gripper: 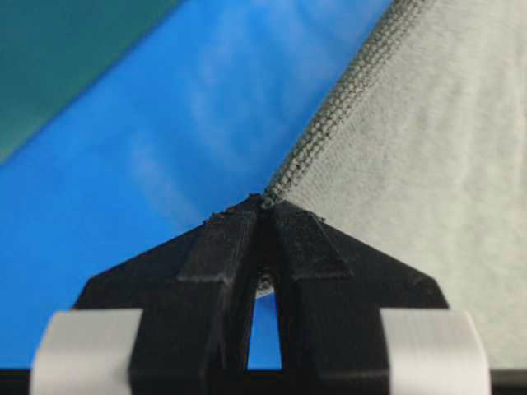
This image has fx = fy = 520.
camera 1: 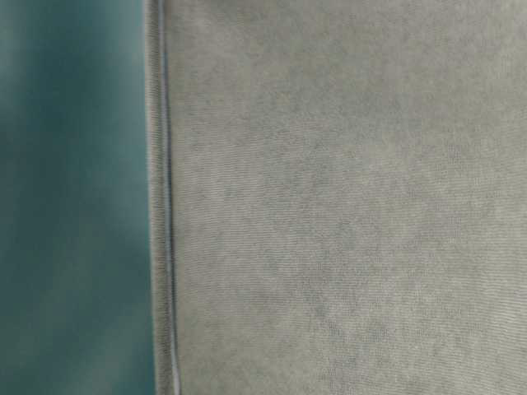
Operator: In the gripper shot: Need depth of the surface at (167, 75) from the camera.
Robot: About 43.0 centimeters
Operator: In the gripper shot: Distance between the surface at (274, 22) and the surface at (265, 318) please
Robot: About 24.9 centimeters
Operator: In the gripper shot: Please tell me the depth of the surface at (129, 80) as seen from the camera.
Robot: About 42.6 centimeters
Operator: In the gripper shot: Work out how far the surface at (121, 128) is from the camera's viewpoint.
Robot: About 41.5 centimeters
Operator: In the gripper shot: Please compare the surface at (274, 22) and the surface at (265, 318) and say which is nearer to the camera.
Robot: The surface at (265, 318)
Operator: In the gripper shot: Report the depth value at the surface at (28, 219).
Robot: About 39.0 centimeters
